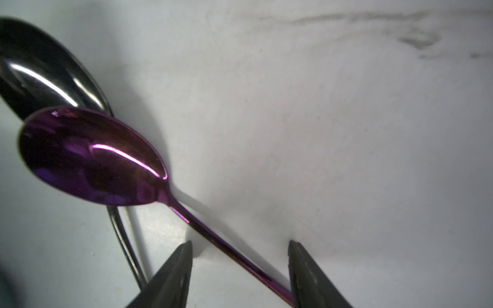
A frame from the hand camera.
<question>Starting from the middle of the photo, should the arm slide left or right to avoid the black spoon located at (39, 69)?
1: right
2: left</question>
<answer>1</answer>
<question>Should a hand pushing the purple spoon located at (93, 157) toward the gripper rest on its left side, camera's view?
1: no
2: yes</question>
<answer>2</answer>
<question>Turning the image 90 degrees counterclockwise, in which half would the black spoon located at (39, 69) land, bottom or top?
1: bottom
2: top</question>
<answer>1</answer>
